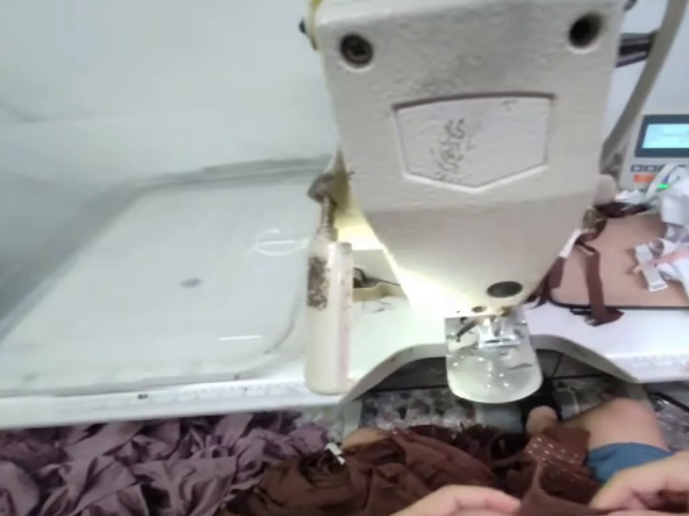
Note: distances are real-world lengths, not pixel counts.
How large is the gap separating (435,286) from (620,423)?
0.464m

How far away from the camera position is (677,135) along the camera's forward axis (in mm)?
526

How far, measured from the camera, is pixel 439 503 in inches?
9.21

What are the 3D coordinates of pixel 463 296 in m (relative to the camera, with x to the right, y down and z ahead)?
(0.060, 0.025, 0.207)

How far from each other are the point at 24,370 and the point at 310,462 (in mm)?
357

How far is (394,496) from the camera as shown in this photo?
0.366 m

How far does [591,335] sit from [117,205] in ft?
2.742

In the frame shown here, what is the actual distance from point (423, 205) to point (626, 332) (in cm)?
38.7

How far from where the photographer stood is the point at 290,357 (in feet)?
1.621

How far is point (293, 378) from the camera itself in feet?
1.546

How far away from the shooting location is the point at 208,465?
0.969m

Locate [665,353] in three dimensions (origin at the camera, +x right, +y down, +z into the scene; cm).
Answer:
(32.9, 12.8, 36.8)

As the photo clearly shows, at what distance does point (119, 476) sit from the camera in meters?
0.915

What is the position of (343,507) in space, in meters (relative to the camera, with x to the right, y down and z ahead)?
(-0.004, 0.319, 0.386)

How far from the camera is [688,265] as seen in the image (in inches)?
16.63

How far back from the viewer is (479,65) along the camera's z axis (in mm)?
121
